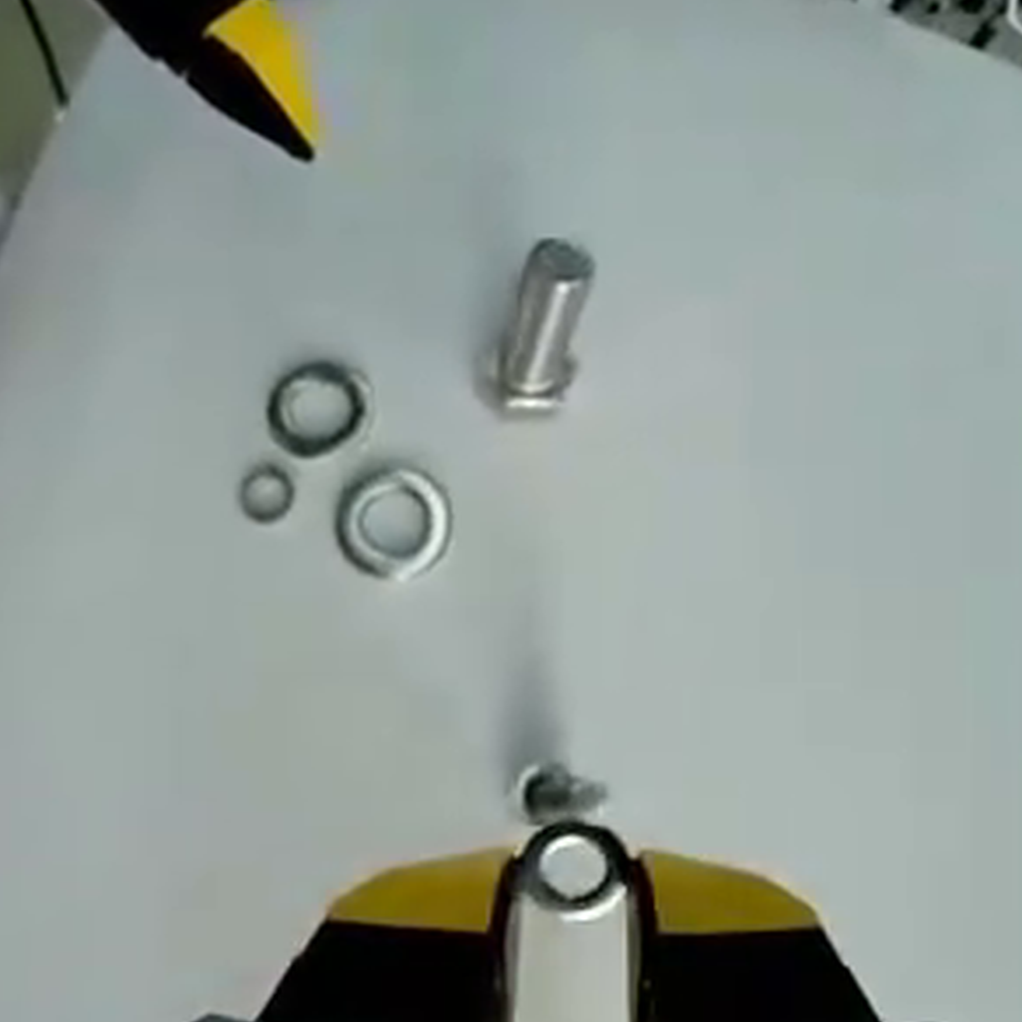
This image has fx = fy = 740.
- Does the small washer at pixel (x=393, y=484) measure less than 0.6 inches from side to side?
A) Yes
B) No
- B
